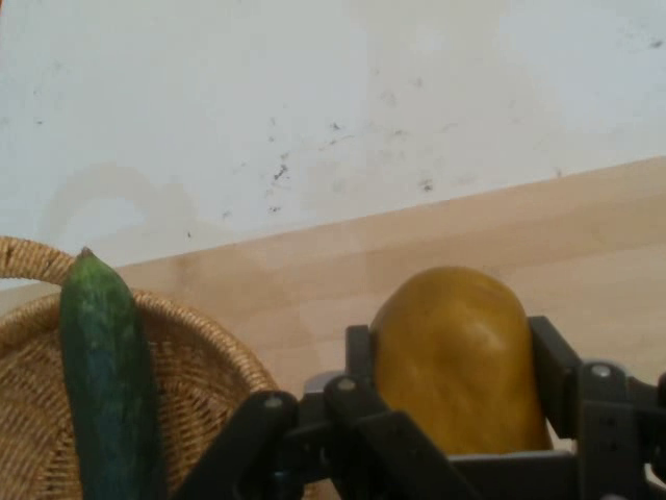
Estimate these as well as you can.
Less than 3 inches from the camera: is that where the mango at (458, 358) is? If something is missing from the image, reply unknown. -> no
Give a pixel on a dark green cucumber, and its distance along the optical axis in inches. If something is missing from the image, reply unknown. -> (103, 385), 11.3 inches
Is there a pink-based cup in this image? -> no
Is pixel (34, 414) in front of pixel (500, 305), as seen from the camera? -> no
